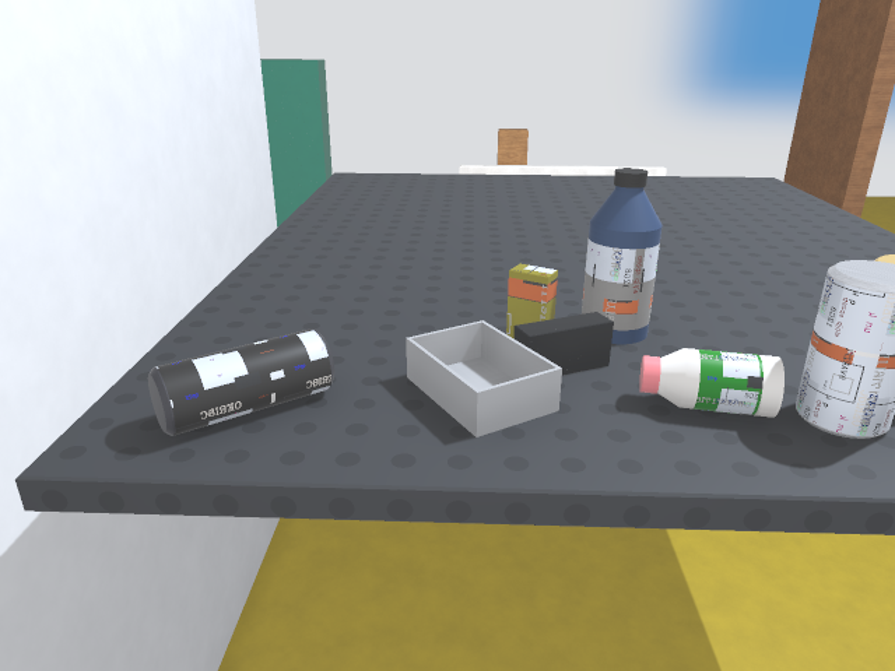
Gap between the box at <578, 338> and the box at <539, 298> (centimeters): 2.6
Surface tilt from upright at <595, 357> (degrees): 0
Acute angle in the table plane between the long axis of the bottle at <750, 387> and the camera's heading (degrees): 77
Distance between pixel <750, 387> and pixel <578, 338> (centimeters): 14.5
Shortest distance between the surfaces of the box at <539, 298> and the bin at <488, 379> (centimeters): 4.4
